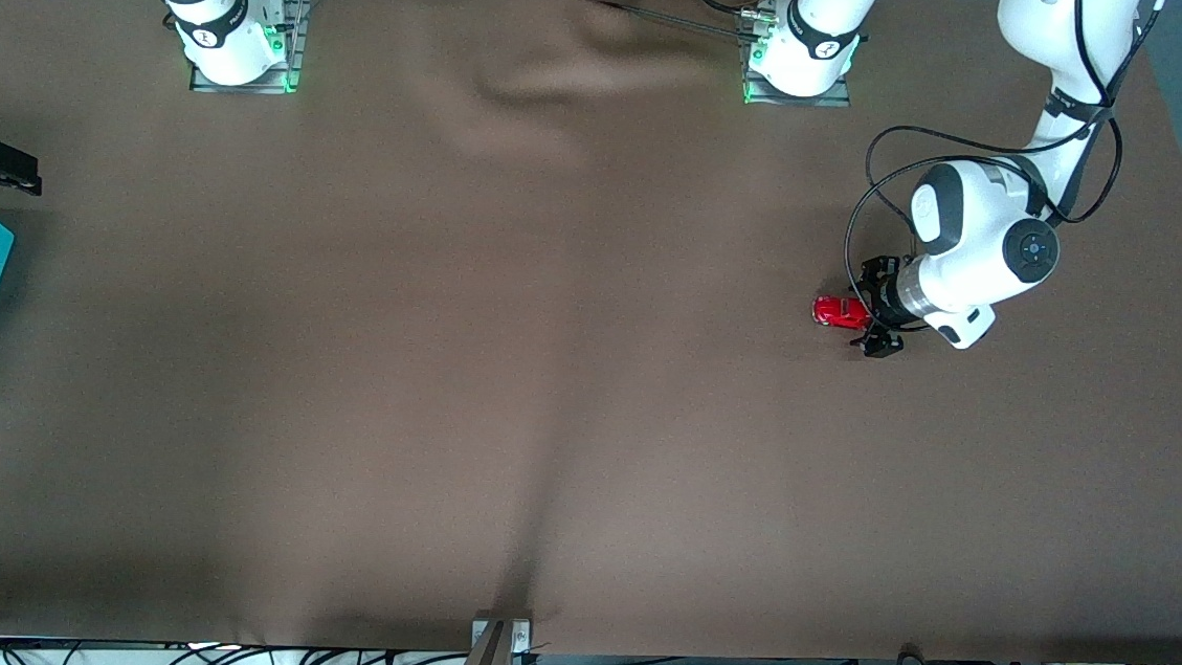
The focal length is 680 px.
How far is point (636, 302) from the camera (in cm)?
112.1
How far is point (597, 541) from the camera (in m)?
1.003
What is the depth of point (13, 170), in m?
0.654
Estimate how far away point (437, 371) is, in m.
1.086
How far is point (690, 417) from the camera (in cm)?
106.1
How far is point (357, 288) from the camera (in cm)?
113.0
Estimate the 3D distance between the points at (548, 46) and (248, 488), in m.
0.916
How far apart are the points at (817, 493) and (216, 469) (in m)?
0.905
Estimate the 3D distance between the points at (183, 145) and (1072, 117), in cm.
129.2
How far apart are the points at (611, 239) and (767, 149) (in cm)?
33.1
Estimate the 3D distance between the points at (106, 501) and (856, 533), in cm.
111.1
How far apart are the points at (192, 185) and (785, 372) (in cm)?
104.7
